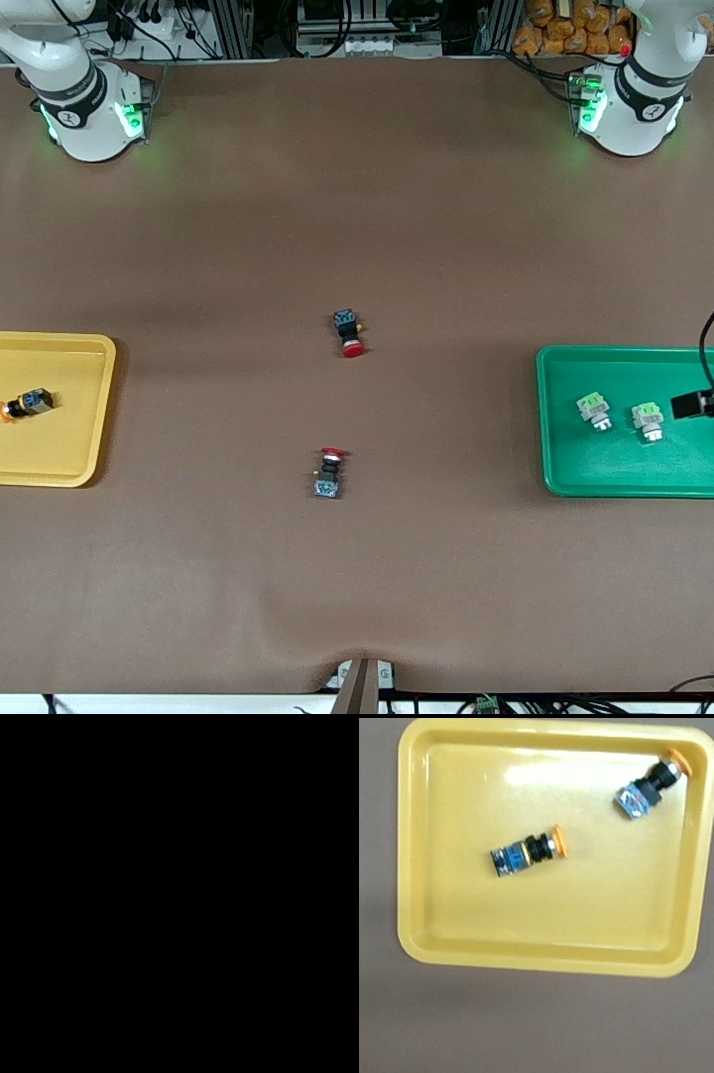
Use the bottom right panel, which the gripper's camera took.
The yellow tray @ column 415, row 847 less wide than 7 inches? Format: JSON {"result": false}
